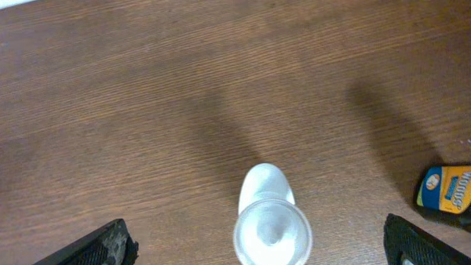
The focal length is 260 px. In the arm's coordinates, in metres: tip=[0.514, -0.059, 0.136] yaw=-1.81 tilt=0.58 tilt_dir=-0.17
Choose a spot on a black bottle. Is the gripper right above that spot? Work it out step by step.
Black bottle: at (456, 197)
Where the gripper would land: (247, 225)
Error right in the image ~ 0.144 m
Error up in the image ~ 0.008 m
Image right, in the arm's axes = (cos(yaw), sin(yaw)) = (cos(-1.81), sin(-1.81)) = (-0.237, -0.972)
Image up, in the arm's axes = (-sin(yaw), cos(yaw)) = (0.972, -0.237)
Move = error right * image right + error up * image up = 0.144 * (-0.237, -0.972) + 0.008 * (0.972, -0.237) = (-0.026, -0.142) m
Target = tip + move = (0.514, -0.059) + (-0.026, -0.142) = (0.488, -0.201) m
Length of the move = sqrt((-0.026)**2 + (-0.142)**2) = 0.144 m
Lined up (within 0.02 m)? 0.144 >= 0.02, so no
